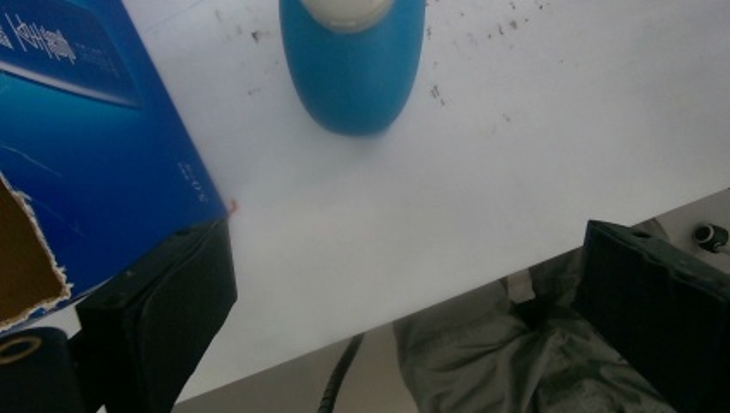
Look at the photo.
**Quick one: depth of the spot at pixel (x=594, y=365)?**
0.419 m.

**Estimate the distance that separates the spot at pixel (x=536, y=124) and the spot at pixel (x=594, y=365).**
0.303 m.

**how far away is the spot at pixel (x=274, y=183) from the camera in this shot**
0.306 m.

**Tell me how far it is between the spot at pixel (x=426, y=140) and the spot at pixel (x=288, y=317).**
0.192 m.

